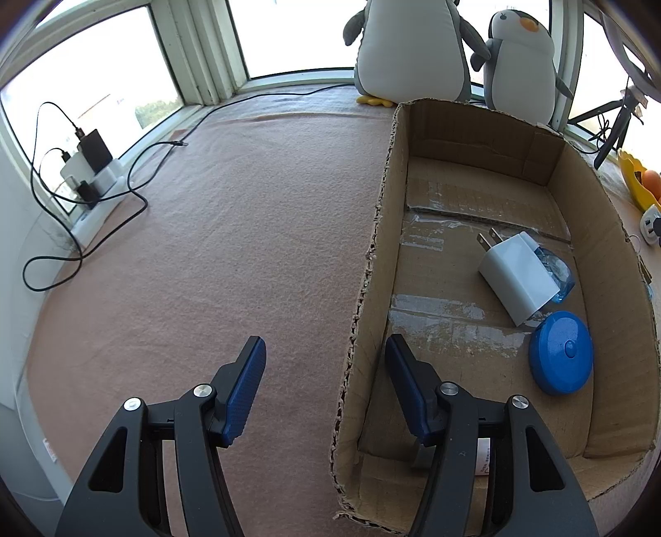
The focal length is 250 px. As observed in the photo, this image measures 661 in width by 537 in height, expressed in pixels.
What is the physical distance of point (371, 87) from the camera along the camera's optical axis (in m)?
0.29

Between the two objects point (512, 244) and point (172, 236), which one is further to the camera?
point (172, 236)

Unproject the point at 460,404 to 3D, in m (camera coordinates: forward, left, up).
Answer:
(0.065, -0.042, -0.041)

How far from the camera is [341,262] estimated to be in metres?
0.16

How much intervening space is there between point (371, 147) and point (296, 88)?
0.31m

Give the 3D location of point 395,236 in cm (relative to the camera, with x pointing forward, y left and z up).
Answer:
(13.9, -3.8, 2.2)

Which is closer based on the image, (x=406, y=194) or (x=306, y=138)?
(x=406, y=194)

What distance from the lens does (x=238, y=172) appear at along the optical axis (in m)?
0.24

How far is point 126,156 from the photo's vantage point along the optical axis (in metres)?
0.32

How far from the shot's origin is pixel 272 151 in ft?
0.84

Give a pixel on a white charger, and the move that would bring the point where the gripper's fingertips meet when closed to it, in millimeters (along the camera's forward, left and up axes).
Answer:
(517, 281), offset (-20, -104, 31)

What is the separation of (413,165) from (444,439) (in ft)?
0.69

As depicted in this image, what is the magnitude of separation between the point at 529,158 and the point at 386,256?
0.20 m

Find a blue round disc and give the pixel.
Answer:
(562, 351)

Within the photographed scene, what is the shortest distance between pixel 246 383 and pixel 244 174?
21.3cm

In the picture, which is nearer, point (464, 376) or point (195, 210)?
point (464, 376)

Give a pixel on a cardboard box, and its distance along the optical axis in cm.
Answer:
(372, 289), 9.0 cm

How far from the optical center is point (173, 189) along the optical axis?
9.84 inches

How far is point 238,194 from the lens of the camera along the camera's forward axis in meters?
0.22

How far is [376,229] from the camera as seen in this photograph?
0.10 m
